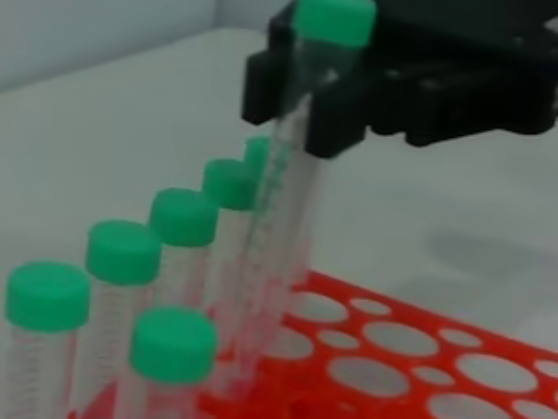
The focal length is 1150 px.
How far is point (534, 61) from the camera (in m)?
0.378
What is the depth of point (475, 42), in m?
0.381
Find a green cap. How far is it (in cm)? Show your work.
Pixel: (46, 291)
Edges: (6, 297), (90, 297)
Size in pixels = 90 - 6 = 84 px
Real size ≈ 2.1 cm
Depth = focal length * real size / size in pixels = 1150 * 2.1 / 84 = 28.8 cm
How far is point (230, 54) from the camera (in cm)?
101.1
